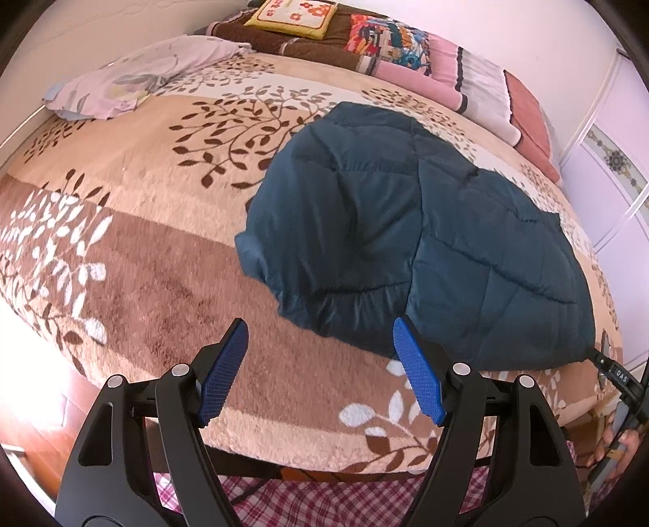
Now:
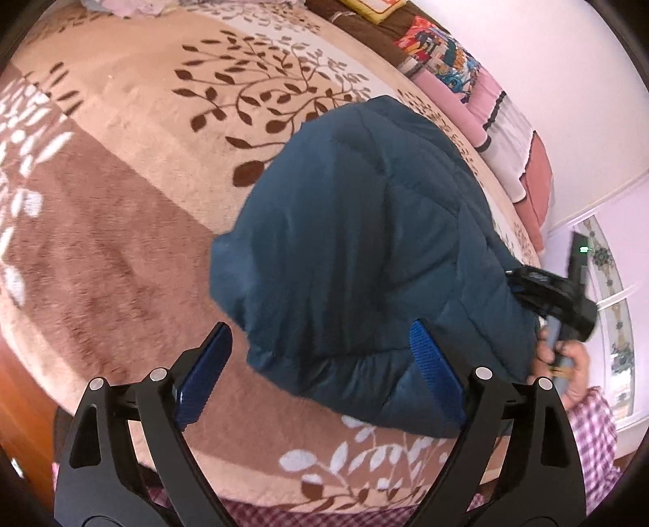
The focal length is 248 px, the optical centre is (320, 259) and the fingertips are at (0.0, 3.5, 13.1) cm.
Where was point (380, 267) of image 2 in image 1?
[348, 230]
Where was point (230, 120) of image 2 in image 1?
[230, 171]
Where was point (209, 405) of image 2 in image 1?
[268, 375]
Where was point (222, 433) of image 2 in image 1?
[284, 398]
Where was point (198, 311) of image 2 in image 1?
[247, 305]
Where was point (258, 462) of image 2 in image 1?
[320, 421]
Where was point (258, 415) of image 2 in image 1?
[311, 376]
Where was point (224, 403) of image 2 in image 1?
[280, 371]
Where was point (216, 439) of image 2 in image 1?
[280, 405]
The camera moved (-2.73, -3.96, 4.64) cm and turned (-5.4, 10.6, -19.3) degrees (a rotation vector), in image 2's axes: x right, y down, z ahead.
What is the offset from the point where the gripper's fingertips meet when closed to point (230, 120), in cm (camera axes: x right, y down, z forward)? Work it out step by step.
Same point in image 1: (230, 171)
Lens distortion: too large to triangulate
Estimated depth: about 19.4 cm
Right of the camera: about -8.4 cm
Down from the camera: about -12.9 cm
Offset = (right, down, depth) - fingertips = (-8.4, -12.9, 19.4) - (0.0, 3.5, 13.1) = (-8.4, -16.4, 6.3) cm
Between the fingers? no
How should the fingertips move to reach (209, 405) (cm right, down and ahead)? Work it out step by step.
Same point in image 1: (268, 375)
Lens distortion: too large to triangulate
Estimated depth: about 12.2 cm
Right of the camera: about -6.9 cm
Down from the camera: about 9.0 cm
Offset = (right, down, depth) - fingertips = (-6.9, 9.0, 12.2) - (0.0, 3.5, 13.1) = (-6.9, 5.5, -0.9) cm
Between the fingers? no
